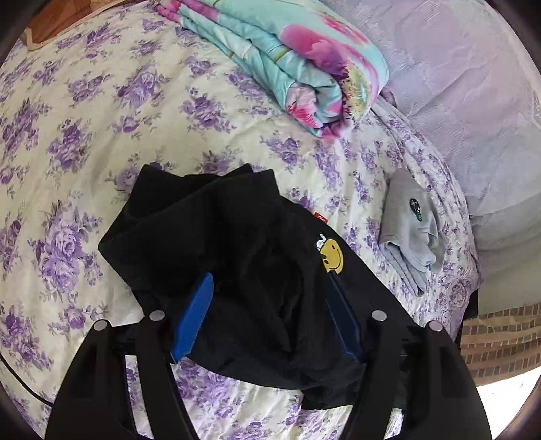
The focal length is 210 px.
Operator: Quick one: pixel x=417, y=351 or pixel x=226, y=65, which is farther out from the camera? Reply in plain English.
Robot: That would be pixel x=226, y=65.
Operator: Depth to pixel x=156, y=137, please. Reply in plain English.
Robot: Estimated at 0.15 m.
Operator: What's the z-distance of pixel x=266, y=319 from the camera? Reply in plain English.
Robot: I'd estimate 0.13 m.
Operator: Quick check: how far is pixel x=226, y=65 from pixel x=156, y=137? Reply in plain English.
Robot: That's roughly 0.15 m.
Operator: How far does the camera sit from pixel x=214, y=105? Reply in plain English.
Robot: Roughly 0.19 m from the viewpoint.
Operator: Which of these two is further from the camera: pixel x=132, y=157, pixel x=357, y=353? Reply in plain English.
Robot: That's pixel x=132, y=157.
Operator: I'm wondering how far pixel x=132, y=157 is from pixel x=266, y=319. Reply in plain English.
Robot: That's roughly 0.16 m.
